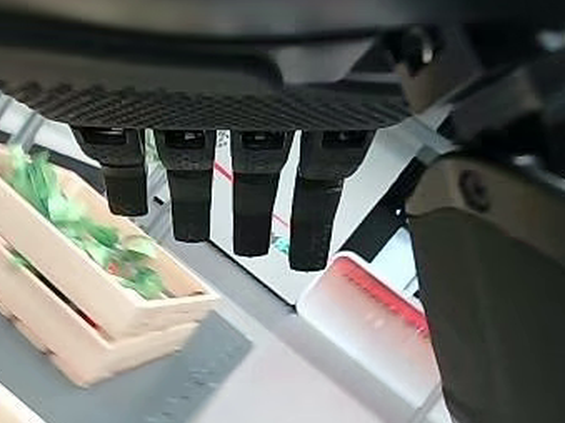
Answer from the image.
Q: Is the distance from the camera to pixel (445, 250) smaller than the distance from the camera to pixel (329, 205)?
A: Yes.
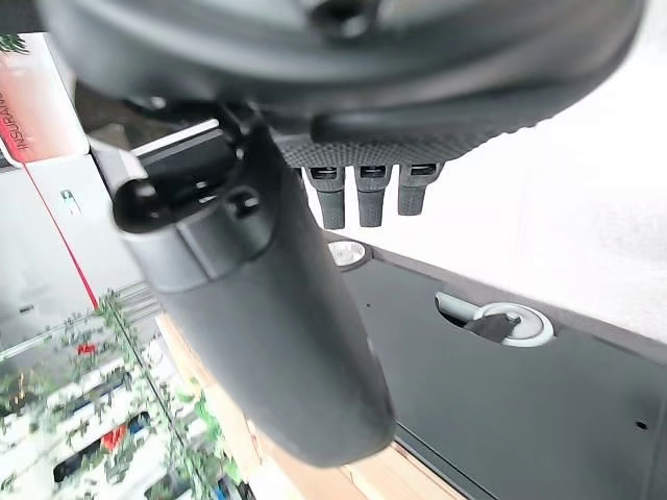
Q: Is the distance from the camera to pixel (307, 407) smaller than the distance from the camera to pixel (519, 436)?
A: Yes.
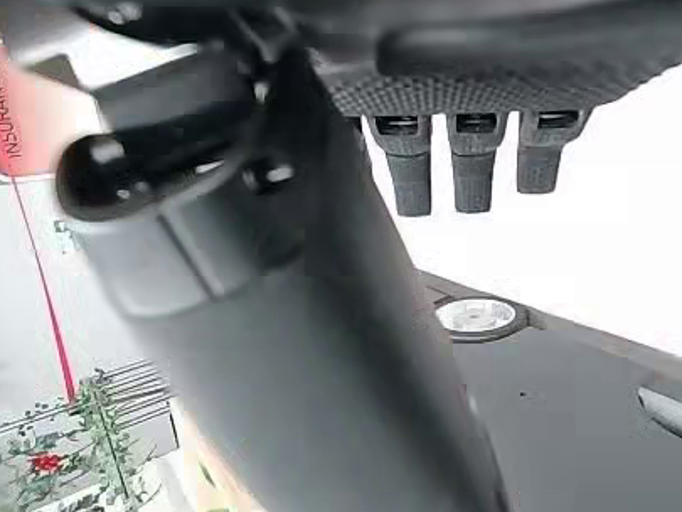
Q: Is the distance from the camera to pixel (654, 317) smaller than the distance from the camera to pixel (236, 452)?
A: No.
